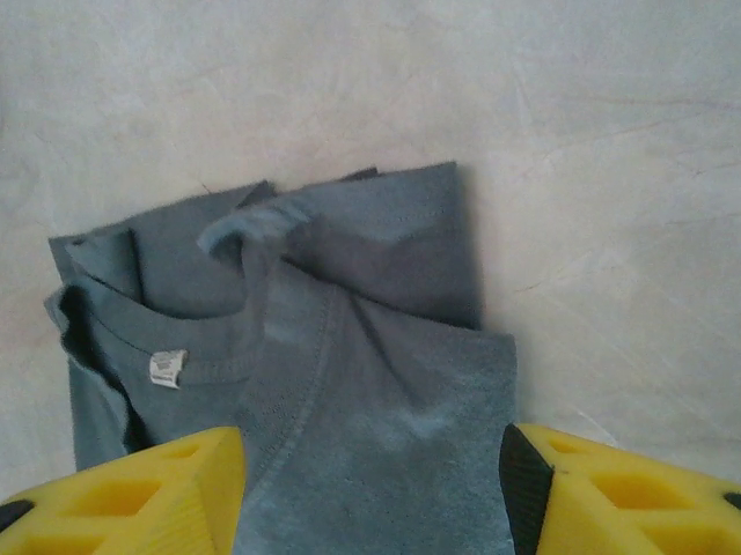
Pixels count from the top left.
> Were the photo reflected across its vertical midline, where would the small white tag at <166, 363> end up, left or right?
right
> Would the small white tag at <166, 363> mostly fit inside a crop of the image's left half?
yes
